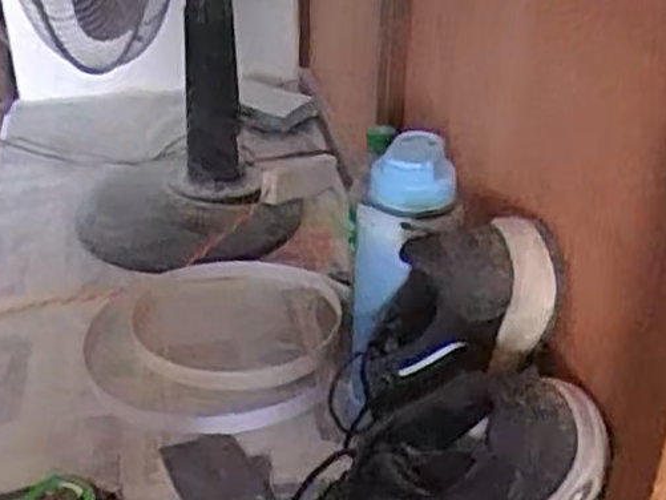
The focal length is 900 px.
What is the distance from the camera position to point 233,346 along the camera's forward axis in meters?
0.966

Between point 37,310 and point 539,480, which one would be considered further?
point 37,310

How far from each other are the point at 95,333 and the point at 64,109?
62.7 centimetres

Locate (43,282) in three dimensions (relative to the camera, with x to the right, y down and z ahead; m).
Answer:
(-0.347, 0.039, 1.074)

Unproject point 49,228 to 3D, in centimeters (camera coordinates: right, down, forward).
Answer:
(-39.4, -3.1, 124.7)

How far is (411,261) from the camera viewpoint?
2.197 feet

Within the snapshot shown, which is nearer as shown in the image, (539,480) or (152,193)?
(539,480)

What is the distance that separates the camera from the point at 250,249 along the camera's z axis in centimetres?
107.9

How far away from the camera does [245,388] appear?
0.892 m

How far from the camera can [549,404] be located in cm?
56.8

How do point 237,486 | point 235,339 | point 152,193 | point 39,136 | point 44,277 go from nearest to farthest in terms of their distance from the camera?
point 237,486 → point 235,339 → point 44,277 → point 152,193 → point 39,136

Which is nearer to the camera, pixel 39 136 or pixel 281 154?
pixel 281 154

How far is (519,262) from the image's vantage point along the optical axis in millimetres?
618

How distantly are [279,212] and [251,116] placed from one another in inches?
11.34

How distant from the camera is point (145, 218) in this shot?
116.1 centimetres

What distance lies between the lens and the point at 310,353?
0.914m

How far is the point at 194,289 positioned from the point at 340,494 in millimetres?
472

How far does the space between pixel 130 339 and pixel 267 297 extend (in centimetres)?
16.4

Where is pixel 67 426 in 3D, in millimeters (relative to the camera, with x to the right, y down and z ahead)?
(-251, 166, 846)

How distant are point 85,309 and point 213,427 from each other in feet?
0.926

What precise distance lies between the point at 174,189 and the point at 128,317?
0.228 metres

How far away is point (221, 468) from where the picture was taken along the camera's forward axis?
800 millimetres

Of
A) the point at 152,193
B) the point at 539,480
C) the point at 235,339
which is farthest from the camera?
the point at 152,193
